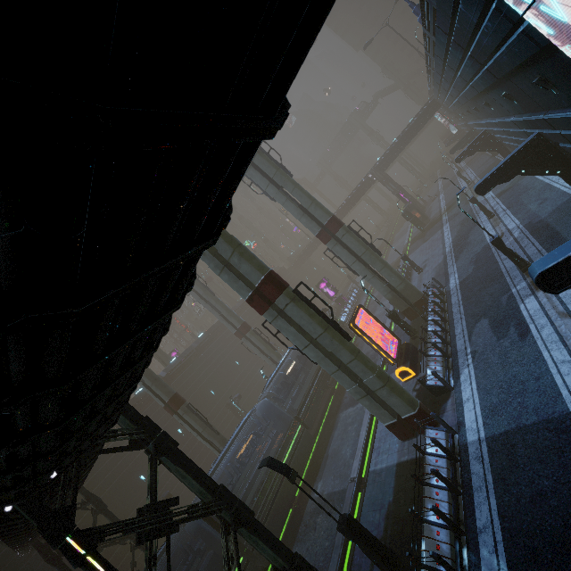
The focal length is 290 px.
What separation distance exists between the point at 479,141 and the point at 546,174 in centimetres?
1782

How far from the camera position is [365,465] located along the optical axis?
16.2 metres

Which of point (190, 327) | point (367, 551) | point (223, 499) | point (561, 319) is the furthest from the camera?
point (190, 327)

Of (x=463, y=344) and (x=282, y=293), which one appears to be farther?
(x=463, y=344)

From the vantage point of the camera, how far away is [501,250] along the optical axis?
15.6 m

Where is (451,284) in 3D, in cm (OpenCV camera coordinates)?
(1264, -10, 2181)

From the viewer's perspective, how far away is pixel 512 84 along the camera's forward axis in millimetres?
12117

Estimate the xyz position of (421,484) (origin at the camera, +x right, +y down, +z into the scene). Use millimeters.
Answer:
(4870, 7105, 10219)

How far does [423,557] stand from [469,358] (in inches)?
358

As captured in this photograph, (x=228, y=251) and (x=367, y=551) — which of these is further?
(x=228, y=251)

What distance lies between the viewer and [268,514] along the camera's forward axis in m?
16.9

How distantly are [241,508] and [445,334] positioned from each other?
47.9 ft

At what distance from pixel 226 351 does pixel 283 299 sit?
32.7 meters

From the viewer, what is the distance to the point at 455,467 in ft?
34.6

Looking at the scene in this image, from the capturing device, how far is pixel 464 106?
28359 mm

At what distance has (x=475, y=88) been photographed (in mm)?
16891

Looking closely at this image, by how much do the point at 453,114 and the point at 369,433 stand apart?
4923 cm

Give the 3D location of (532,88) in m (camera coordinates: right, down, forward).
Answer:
(9.40, -7.50, 10.88)

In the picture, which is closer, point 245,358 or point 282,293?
point 282,293

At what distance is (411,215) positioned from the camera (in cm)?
4178

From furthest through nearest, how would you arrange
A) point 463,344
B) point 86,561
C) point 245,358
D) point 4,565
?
point 245,358 → point 4,565 → point 463,344 → point 86,561

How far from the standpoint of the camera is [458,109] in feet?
112

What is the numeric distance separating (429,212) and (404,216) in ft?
25.2
